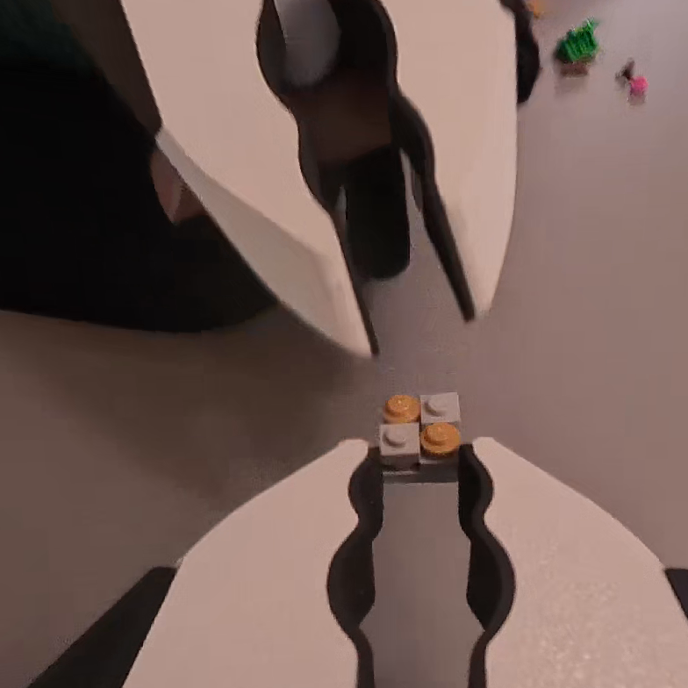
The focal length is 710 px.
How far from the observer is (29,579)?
20.0 centimetres

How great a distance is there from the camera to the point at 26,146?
11.50 inches

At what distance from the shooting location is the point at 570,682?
0.069 m

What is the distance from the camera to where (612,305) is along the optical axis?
0.245 meters

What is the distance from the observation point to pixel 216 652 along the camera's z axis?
0.078 meters

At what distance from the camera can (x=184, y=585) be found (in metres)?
0.090

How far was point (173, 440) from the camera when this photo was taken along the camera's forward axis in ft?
0.743

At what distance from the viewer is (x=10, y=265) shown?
10.19 inches
